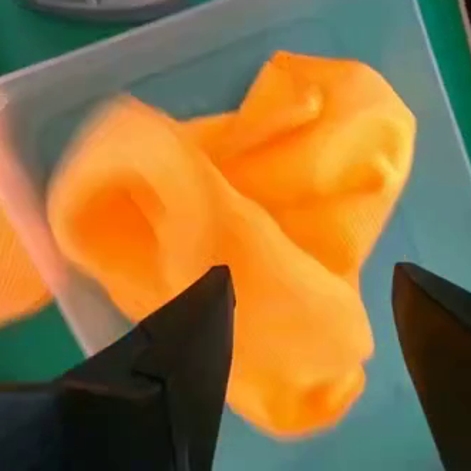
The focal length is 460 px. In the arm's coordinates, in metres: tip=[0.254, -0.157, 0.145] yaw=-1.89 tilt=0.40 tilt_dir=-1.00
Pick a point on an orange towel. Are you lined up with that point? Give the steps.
Orange towel: pixel (255, 229)
Where the gripper would land: (251, 256)
Offset right in the picture ≈ 0.001 m
Offset up in the picture ≈ 0.009 m
Picture right, in the arm's axes = (cos(yaw), sin(yaw)) = (cos(-1.89), sin(-1.89)) = (-0.314, -0.949)
Picture up, in the arm's axes = (-sin(yaw), cos(yaw)) = (0.949, -0.314)
Move = offset right * picture right + offset up * picture up = 0.001 * (-0.314, -0.949) + 0.009 * (0.949, -0.314) = (0.008, -0.004) m
Target = tip + move = (0.254, -0.157) + (0.008, -0.004) = (0.262, -0.161) m
Length of the move = sqrt(0.008^2 + (-0.004)^2) = 0.009 m
Lined up (within 0.02 m)? 0.009 < 0.02, so yes
